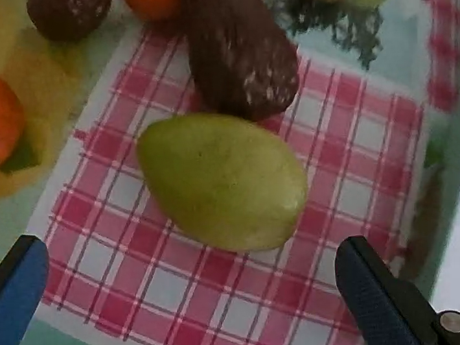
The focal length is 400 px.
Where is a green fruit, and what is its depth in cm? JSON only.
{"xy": [224, 180], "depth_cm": 10.3}
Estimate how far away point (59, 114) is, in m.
0.146
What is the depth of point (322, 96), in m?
0.147
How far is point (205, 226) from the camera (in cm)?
10.6
